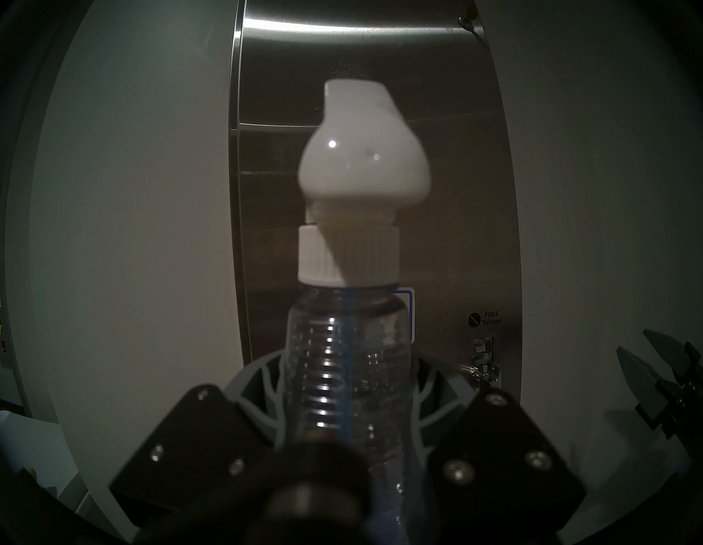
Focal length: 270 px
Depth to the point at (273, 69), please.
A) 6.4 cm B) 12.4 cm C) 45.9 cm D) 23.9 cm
D
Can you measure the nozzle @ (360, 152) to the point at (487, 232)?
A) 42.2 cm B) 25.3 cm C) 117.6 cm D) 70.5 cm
B
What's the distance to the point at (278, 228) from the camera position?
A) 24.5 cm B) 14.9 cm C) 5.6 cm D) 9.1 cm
A
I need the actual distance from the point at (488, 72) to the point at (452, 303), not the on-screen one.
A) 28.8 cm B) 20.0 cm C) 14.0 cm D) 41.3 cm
A
